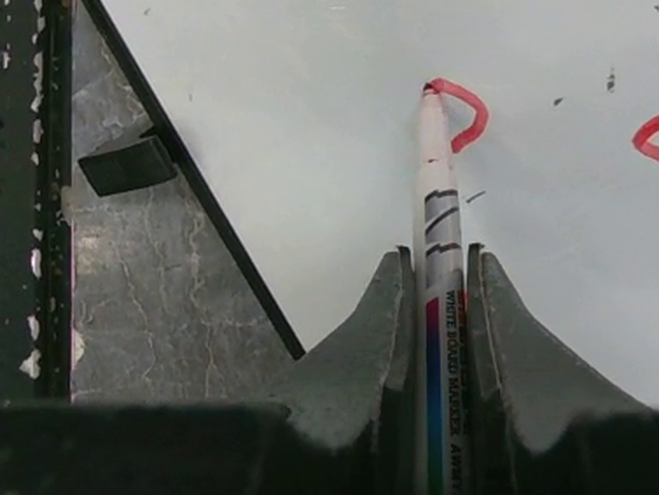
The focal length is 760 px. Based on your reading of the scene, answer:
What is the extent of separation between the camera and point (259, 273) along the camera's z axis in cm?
24.5

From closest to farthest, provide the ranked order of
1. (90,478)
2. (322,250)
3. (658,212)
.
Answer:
(90,478), (658,212), (322,250)

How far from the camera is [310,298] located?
241 millimetres

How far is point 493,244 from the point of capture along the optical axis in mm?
200

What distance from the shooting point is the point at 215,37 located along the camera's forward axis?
20.8 cm

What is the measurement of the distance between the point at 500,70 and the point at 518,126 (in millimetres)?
15

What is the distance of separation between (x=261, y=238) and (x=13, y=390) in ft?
0.313

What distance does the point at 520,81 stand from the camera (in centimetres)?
17.4

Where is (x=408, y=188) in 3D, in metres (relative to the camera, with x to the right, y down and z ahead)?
(0.022, -0.016, 0.204)

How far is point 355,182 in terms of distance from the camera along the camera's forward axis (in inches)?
8.28

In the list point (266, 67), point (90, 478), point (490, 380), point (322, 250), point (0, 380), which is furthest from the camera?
point (0, 380)

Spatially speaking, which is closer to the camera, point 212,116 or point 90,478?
point 90,478

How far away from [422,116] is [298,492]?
15.7cm

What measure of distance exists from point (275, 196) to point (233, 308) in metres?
0.059

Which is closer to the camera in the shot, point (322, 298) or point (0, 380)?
point (322, 298)

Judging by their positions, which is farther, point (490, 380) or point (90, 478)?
point (490, 380)

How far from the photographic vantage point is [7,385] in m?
0.262

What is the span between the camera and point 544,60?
6.64 inches

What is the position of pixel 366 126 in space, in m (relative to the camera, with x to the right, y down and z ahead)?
(0.010, -0.032, 0.200)

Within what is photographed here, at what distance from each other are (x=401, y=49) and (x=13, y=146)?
131 mm

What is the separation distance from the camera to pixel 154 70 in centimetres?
22.3

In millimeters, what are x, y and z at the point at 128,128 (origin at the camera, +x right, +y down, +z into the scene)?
(-62, -38, 249)

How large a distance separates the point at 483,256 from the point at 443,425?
0.146 ft
